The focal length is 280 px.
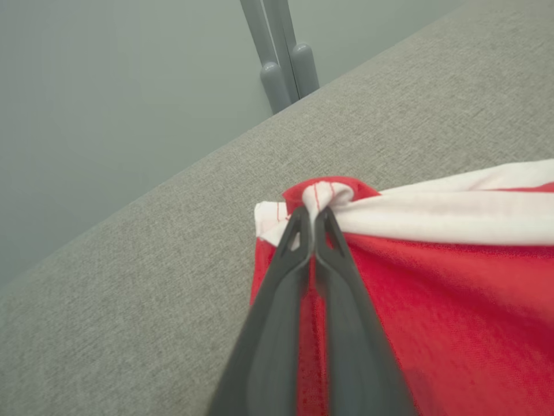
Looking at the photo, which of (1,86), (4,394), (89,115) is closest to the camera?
(4,394)

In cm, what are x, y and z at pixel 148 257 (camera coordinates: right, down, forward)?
(-7.1, 2.7, 16.3)

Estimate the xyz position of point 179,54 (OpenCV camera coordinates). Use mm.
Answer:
(-138, -218, 400)

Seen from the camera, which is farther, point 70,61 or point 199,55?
point 199,55

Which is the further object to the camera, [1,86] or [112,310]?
[1,86]

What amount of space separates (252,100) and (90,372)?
0.462 meters

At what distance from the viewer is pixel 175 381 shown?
0.118 metres

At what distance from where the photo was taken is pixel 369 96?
199 millimetres

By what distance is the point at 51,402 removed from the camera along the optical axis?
0.128 metres

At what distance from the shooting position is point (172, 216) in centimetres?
17.9

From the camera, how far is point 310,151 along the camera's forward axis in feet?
0.587

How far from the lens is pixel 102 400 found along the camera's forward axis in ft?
0.401

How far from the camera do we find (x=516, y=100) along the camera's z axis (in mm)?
154

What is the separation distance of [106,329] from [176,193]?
88mm

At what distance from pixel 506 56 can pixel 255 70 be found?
1.227 ft

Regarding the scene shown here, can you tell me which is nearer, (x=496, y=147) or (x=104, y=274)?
(x=496, y=147)

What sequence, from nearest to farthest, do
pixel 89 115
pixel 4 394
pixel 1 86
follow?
pixel 4 394 → pixel 1 86 → pixel 89 115

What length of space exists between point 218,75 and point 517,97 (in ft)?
1.329

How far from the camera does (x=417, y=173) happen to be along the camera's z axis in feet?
0.468

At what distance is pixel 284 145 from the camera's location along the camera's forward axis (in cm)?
19.1

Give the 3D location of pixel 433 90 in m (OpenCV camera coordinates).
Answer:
(0.108, -0.081, 0.182)

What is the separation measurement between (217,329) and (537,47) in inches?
11.03

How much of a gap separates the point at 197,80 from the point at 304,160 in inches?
13.40
